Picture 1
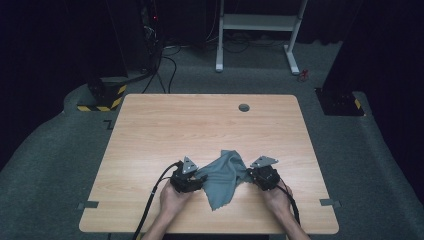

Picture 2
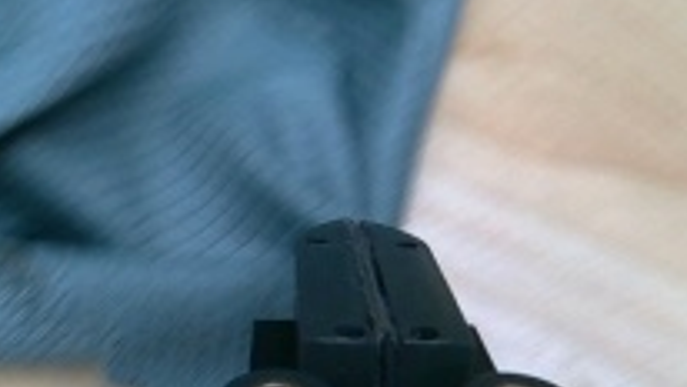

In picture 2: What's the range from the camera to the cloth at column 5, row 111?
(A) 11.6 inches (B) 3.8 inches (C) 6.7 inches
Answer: (B) 3.8 inches
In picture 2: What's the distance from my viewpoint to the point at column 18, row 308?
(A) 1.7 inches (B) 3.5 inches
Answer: (B) 3.5 inches
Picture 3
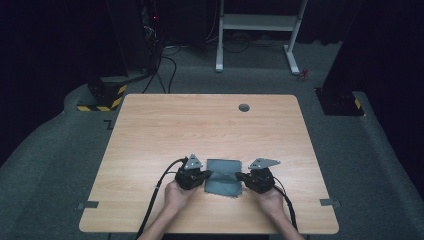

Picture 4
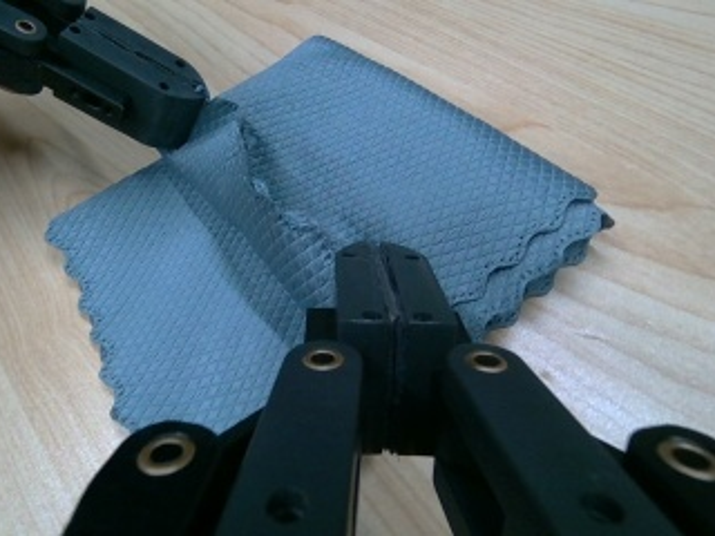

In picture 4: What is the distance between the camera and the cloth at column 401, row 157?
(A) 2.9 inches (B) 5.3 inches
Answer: (B) 5.3 inches
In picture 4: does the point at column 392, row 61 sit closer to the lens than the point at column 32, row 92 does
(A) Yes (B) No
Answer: (B) No
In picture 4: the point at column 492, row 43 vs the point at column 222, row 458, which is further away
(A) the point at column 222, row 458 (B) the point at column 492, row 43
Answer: (B) the point at column 492, row 43
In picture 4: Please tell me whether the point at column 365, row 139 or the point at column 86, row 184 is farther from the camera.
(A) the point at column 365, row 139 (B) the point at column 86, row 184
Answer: (B) the point at column 86, row 184
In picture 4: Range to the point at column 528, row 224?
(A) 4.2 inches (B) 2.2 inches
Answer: (A) 4.2 inches
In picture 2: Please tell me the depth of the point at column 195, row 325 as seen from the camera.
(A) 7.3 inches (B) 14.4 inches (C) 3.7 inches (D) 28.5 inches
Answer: (C) 3.7 inches
